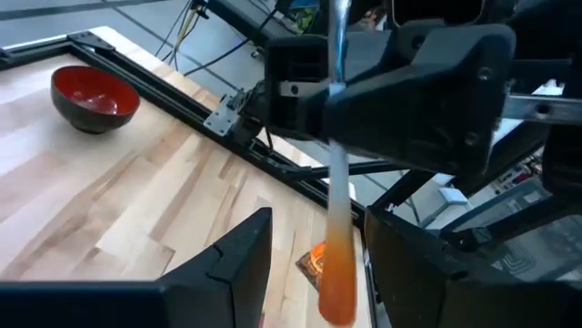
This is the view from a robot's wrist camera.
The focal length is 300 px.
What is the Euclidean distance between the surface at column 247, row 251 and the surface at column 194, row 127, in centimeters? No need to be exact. 59 centimeters
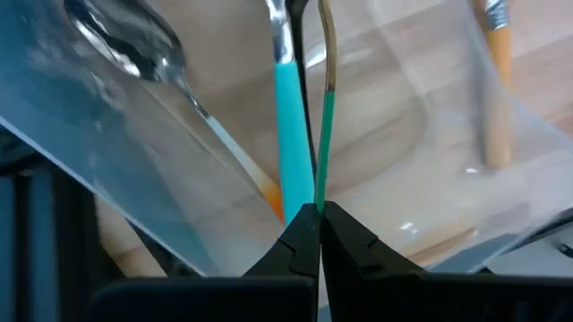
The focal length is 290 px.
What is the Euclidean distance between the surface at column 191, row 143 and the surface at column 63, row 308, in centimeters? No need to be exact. 10 centimeters
